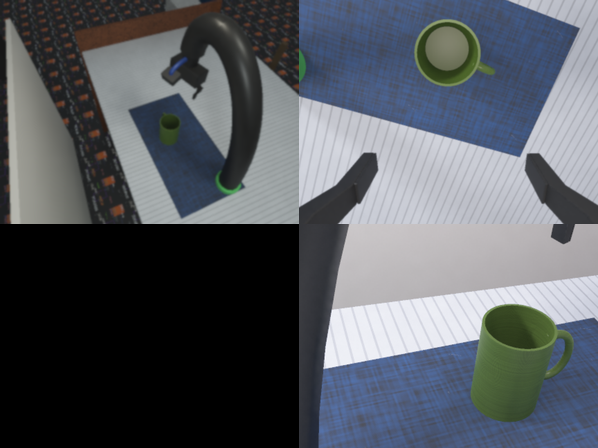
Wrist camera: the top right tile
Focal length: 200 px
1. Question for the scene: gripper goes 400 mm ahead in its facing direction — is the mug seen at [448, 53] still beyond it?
no
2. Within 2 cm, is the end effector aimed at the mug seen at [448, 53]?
no
